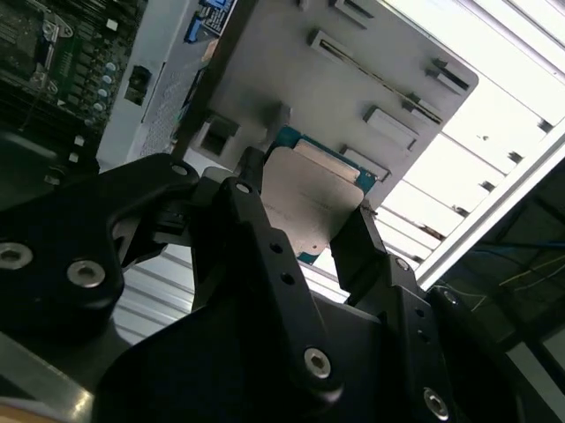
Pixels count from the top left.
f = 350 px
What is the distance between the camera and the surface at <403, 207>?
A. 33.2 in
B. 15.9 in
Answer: B
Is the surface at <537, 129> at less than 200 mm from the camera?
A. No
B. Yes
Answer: A
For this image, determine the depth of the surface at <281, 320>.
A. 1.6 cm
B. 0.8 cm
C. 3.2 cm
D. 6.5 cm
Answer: D
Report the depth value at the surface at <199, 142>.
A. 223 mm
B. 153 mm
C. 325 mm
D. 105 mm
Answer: C
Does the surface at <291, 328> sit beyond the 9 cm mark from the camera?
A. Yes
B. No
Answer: B
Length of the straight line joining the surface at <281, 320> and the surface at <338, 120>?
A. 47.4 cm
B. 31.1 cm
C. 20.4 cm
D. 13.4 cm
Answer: B
